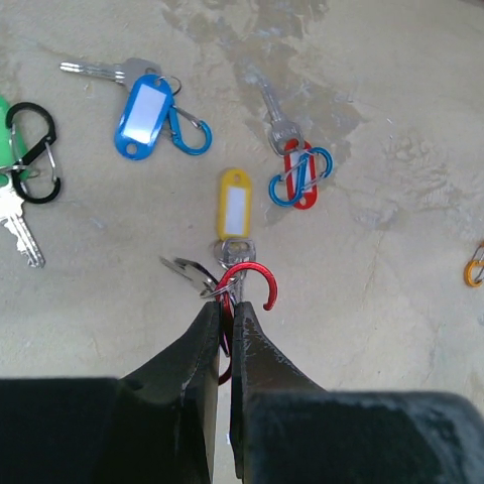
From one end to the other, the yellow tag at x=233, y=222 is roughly 4.3 cm.
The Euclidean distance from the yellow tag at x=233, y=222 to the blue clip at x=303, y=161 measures 6.4 cm.
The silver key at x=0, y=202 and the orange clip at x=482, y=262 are 37.5 cm apart.
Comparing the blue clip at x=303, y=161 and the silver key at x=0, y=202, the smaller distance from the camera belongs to the silver key.
